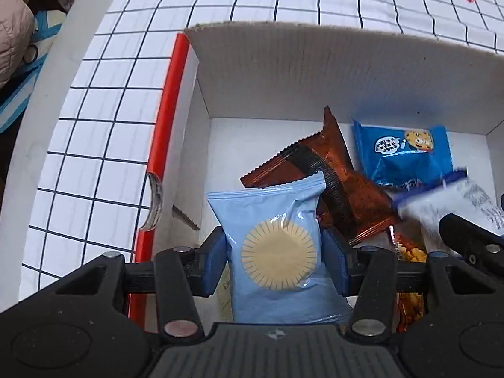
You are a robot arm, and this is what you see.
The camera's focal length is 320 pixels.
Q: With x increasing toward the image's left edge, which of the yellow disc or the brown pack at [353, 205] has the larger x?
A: the yellow disc
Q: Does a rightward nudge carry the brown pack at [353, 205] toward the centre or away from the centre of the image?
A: away from the centre
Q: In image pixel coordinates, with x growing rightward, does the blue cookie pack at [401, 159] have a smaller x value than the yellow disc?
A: no
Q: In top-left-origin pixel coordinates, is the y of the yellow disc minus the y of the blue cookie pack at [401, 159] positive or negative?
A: positive
